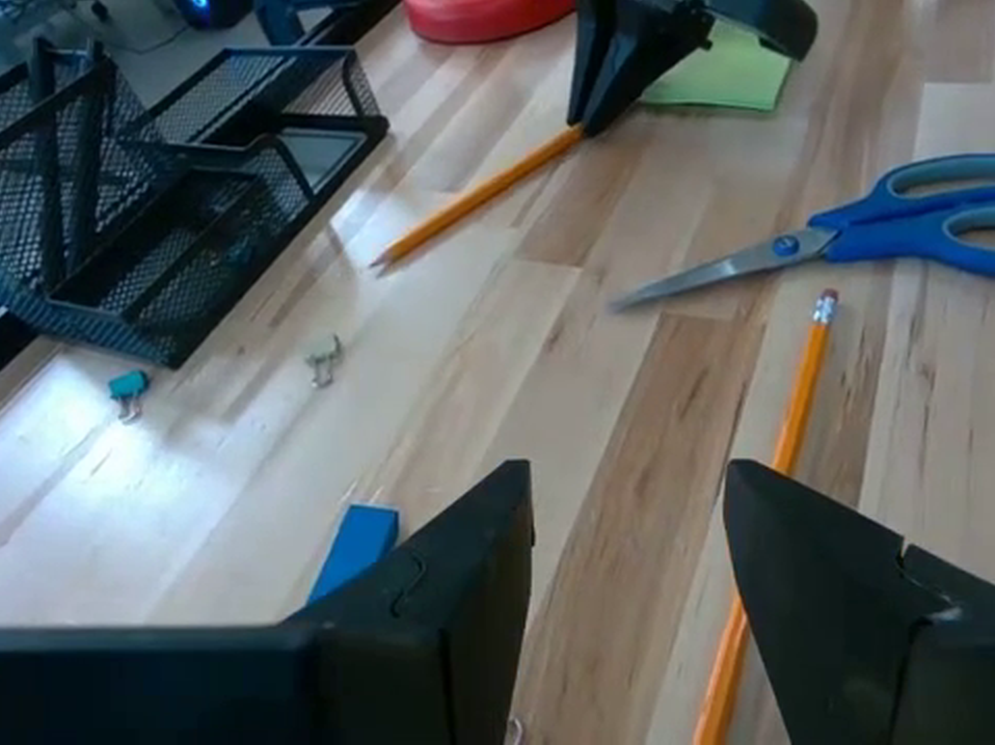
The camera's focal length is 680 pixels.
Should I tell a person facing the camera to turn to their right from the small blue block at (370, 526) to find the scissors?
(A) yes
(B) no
B
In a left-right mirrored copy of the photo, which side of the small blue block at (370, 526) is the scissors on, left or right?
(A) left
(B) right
A
